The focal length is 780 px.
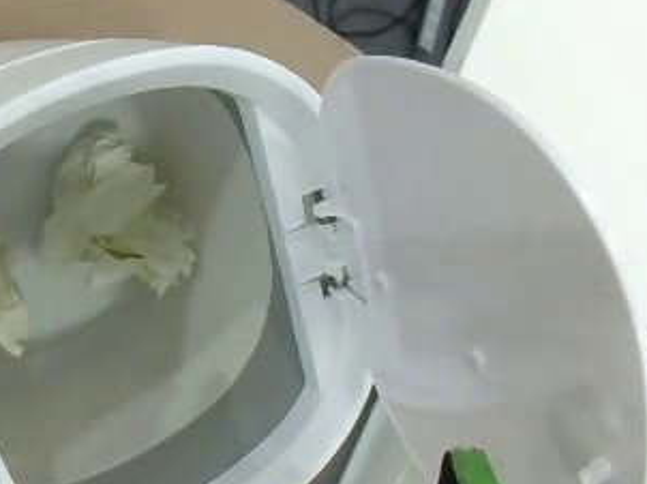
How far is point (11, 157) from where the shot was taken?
0.269 m

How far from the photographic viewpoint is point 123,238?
10.65 inches

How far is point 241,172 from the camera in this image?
246mm

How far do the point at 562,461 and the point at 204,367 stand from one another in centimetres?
16.3

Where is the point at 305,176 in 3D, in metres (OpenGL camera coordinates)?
(-0.004, 0.016, -0.195)

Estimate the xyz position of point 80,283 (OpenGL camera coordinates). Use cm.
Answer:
(-9.5, -1.6, -29.4)

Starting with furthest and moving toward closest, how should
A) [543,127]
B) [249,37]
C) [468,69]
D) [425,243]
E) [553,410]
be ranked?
[543,127]
[468,69]
[249,37]
[425,243]
[553,410]

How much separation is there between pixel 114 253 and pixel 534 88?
0.969 feet

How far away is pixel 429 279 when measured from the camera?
0.525ft

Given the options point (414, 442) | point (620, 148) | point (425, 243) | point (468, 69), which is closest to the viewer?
point (425, 243)

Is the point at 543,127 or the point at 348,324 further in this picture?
the point at 543,127

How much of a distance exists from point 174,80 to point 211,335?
0.128 metres

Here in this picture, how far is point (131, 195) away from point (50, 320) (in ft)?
0.216

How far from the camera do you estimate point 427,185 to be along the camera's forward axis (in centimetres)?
14.7

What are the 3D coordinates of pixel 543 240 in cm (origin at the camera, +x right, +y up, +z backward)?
(3.4, 0.0, -11.6)

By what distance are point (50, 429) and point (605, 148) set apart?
1.332ft

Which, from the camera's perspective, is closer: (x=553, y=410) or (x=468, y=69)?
(x=553, y=410)

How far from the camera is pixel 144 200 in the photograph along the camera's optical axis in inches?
10.66

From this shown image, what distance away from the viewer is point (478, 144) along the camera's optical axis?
0.123 metres

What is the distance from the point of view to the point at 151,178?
272mm

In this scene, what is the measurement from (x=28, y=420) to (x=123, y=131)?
126 millimetres

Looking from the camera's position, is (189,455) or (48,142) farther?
(48,142)

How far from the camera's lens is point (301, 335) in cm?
21.7
